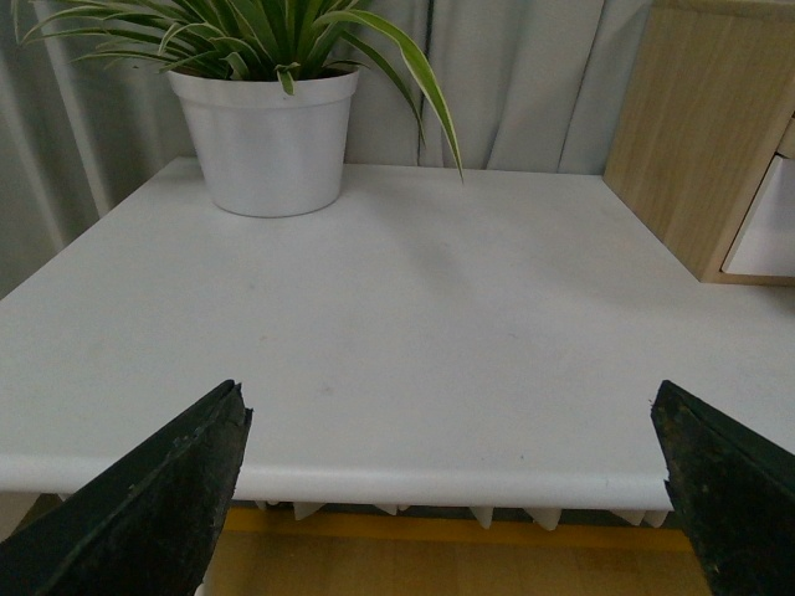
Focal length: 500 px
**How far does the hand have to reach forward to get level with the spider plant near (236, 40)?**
It's 34.8 centimeters.

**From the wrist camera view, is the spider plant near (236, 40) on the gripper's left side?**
Yes

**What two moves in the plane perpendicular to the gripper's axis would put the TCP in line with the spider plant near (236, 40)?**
It's 13.2 centimeters left and 5.4 centimeters up.

